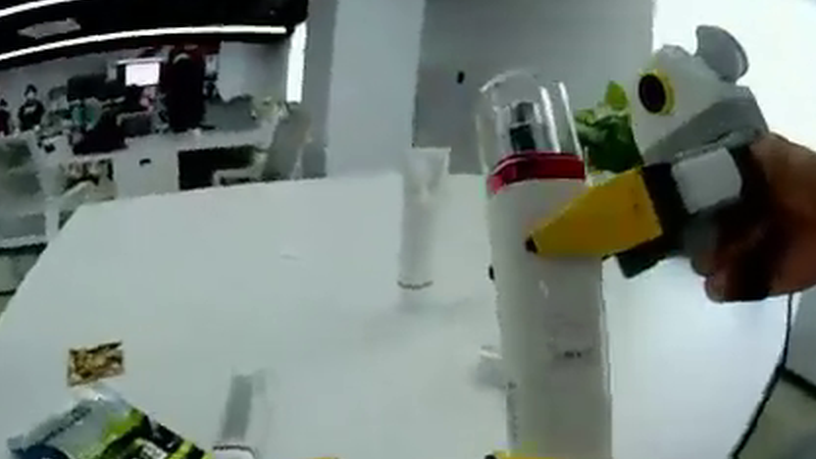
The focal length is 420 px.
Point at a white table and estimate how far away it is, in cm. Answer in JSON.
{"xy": [177, 289], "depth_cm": 46.9}
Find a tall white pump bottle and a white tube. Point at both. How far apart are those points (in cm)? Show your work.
Tall white pump bottle: pixel (552, 324), depth ≈ 14.4 cm
White tube: pixel (422, 216), depth ≈ 43.8 cm
Offset in the image plane ≈ 8.7 cm
Depth offset = 43.8 - 14.4 = 29.4 cm
Straight-line distance = sqrt(offset in the image plane^2 + depth offset^2) = sqrt(8.7^2 + 29.4^2) = 30.7 cm
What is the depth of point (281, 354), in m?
0.377
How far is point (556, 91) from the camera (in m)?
0.160
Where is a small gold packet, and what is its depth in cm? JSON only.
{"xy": [95, 363], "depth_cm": 30.5}
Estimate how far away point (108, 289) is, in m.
0.443
